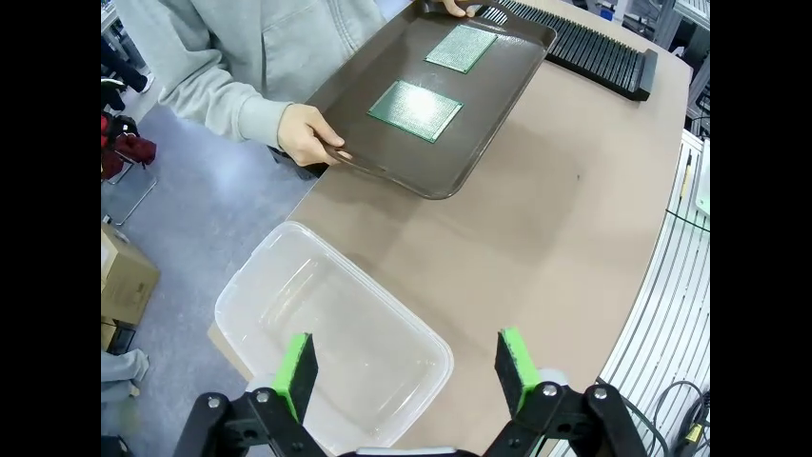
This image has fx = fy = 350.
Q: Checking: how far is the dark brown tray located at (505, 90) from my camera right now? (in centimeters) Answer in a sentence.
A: The depth is 45.3 cm.
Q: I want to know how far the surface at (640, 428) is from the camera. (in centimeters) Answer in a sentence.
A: I'd say 49.4 cm.
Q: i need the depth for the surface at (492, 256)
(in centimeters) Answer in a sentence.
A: The depth is 53.1 cm.
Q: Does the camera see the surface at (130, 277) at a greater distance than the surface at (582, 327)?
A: Yes.
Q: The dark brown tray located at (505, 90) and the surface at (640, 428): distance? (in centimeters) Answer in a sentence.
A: The distance is about 68.3 cm.
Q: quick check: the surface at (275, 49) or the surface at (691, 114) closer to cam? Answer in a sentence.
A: That would be the surface at (275, 49).
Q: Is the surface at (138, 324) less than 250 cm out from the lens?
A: Yes.
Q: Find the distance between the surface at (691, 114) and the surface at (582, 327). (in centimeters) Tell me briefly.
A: Around 175.3 cm.
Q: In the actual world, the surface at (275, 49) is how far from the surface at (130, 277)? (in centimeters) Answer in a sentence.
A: They're about 161.0 cm apart.
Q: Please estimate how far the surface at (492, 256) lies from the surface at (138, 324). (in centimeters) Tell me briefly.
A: Just about 200.5 cm.
